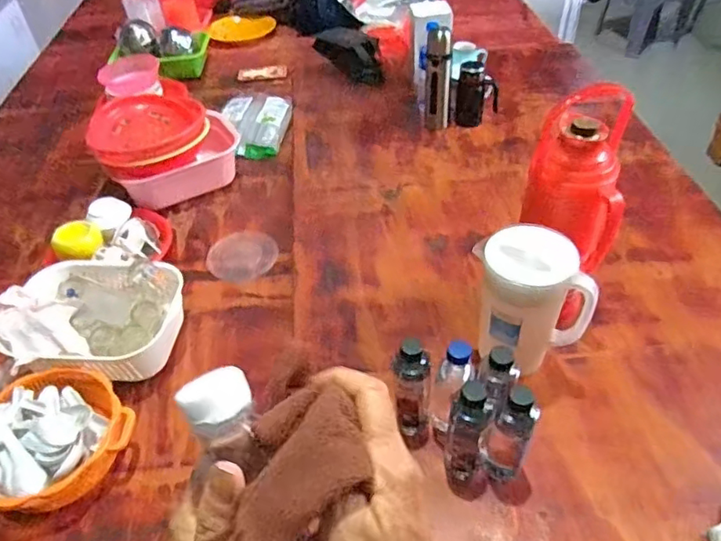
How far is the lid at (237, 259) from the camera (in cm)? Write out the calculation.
Edges: (206, 256), (278, 256)
Actual size ≈ 15.2 cm
Size in pixels = 278 - 206 = 72 px
Focal length ≈ 560 px
Distance = focal length * actual size / size in pixels = 560 * 15.2 / 72 = 118.2 cm
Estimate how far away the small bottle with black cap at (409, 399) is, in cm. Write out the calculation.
Edges: (412, 338), (412, 448)
Actual size ≈ 15.8 cm
Size in pixels = 448 - 338 = 110 px
Distance = focal length * actual size / size in pixels = 560 * 15.8 / 110 = 80.4 cm
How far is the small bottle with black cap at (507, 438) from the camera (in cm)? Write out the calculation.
Edges: (526, 386), (492, 479)
Actual size ≈ 12.9 cm
Size in pixels = sqrt((526 - 492)^2 + (479 - 386)^2) = 99 px
Distance = focal length * actual size / size in pixels = 560 * 12.9 / 99 = 73.0 cm
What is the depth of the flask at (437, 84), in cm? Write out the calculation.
Edges: (438, 24), (435, 130)
Actual size ≈ 26.3 cm
Size in pixels = sqrt((438 - 435)^2 + (130 - 24)^2) = 106 px
Distance = focal length * actual size / size in pixels = 560 * 26.3 / 106 = 138.9 cm
